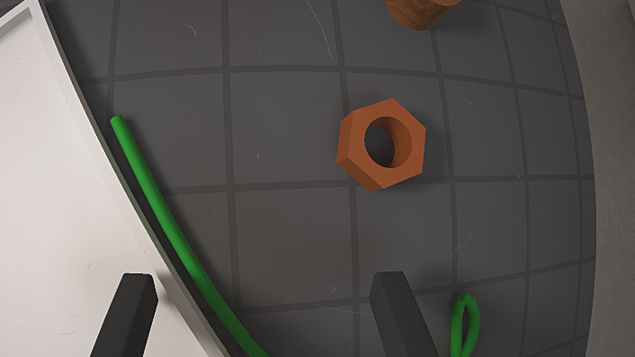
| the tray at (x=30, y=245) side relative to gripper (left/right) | left |
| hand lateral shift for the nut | right 58 mm |
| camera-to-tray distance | 139 mm |
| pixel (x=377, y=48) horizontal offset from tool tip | right 53 mm |
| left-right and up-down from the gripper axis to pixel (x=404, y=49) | right 67 mm; up 77 mm |
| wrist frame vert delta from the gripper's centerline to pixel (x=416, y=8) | up 98 mm |
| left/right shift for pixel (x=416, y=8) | right 69 mm |
